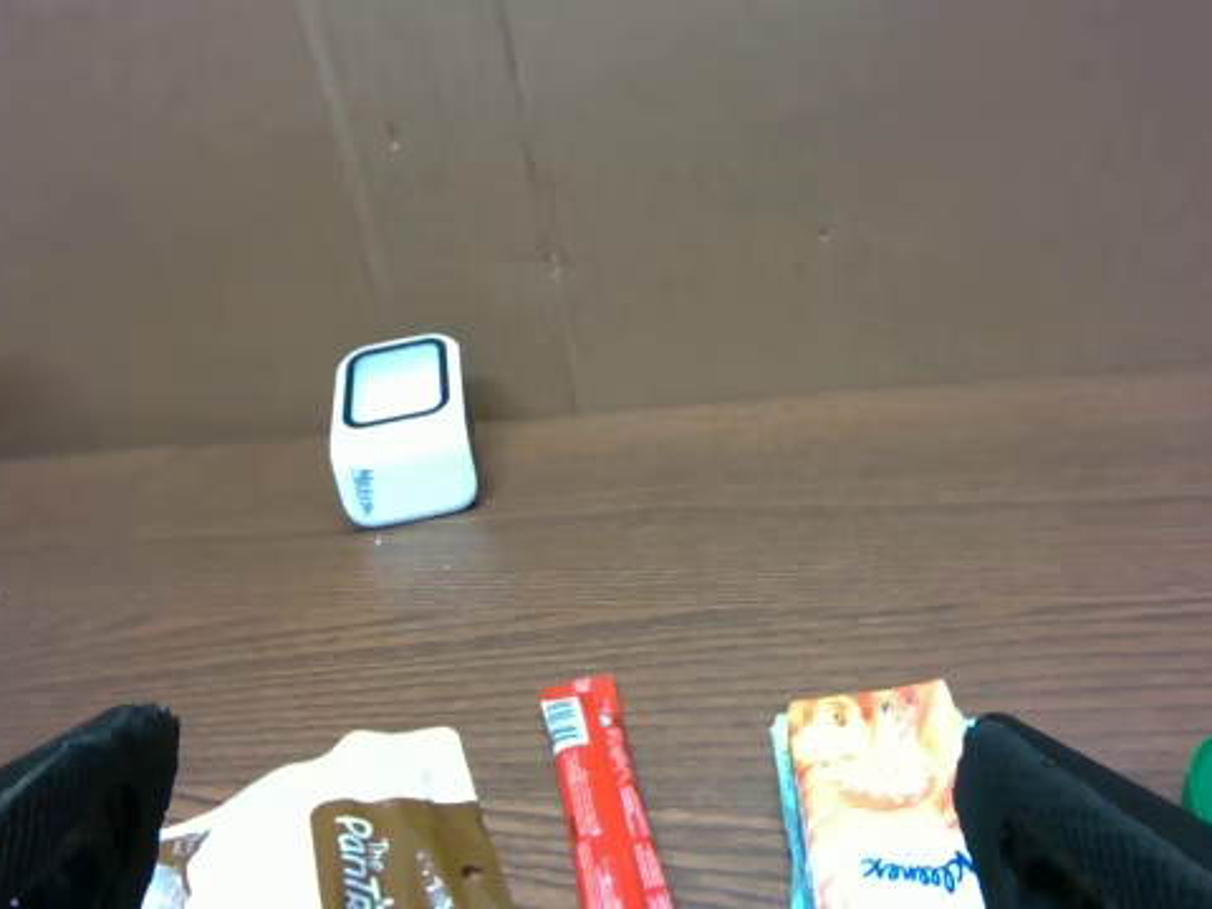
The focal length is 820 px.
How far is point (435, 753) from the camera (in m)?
0.343
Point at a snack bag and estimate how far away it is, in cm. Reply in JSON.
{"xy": [354, 831], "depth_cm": 28.5}
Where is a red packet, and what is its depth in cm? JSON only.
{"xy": [612, 837], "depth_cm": 28.3}
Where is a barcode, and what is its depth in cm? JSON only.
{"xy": [561, 710], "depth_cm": 34.2}
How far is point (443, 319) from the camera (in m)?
0.642
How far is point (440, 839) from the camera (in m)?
0.294
